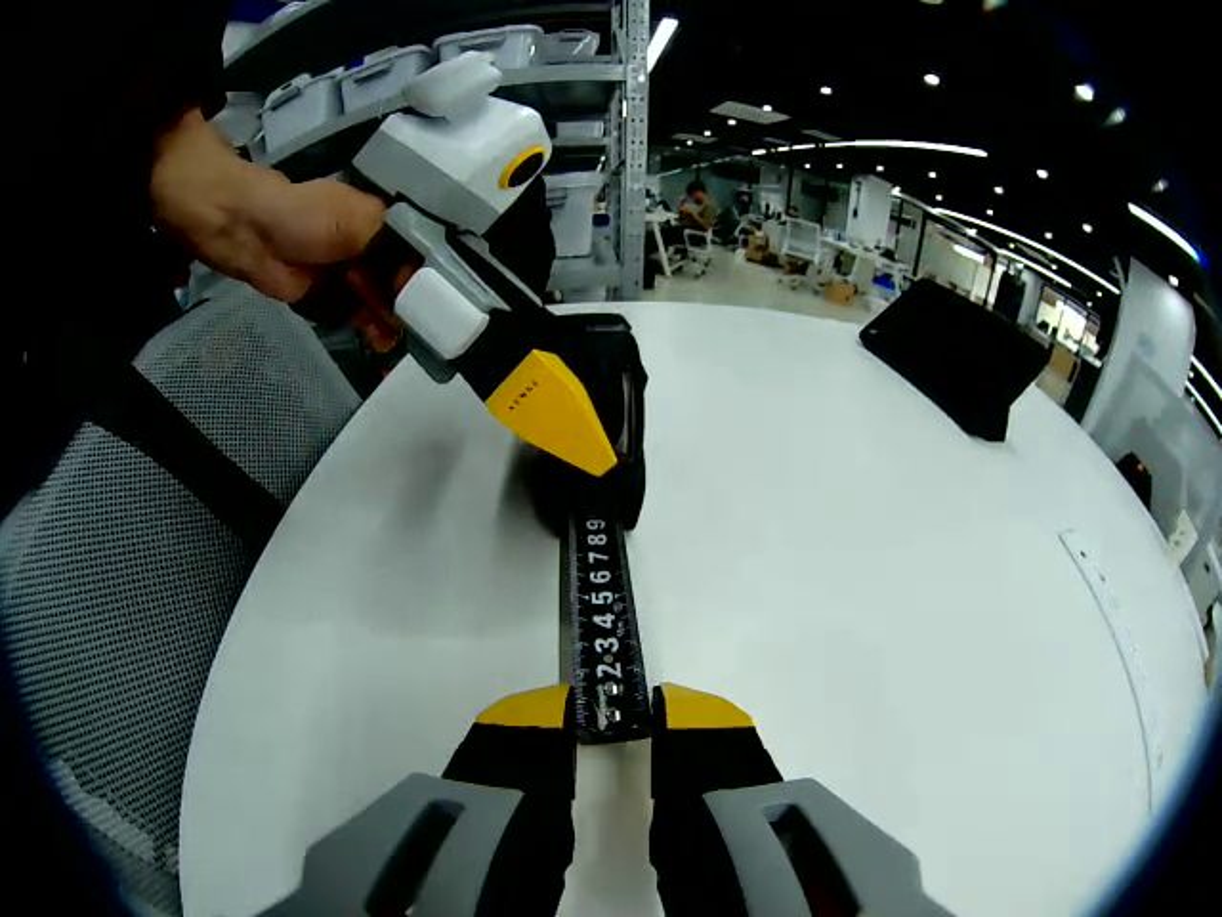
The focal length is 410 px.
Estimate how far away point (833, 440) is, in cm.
25.9
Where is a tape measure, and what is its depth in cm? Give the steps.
Position in the image: (596, 587)
Opposite edges: (572, 630), (636, 622)
Apparent size = √((636 − 572)² + (630 − 622)²) = 64 px
Real size ≈ 2.1 cm
Depth = focal length × real size ÷ apparent size = 410 × 2.1 ÷ 64 = 13.5 cm
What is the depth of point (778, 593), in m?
0.165
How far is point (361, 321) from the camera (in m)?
0.155
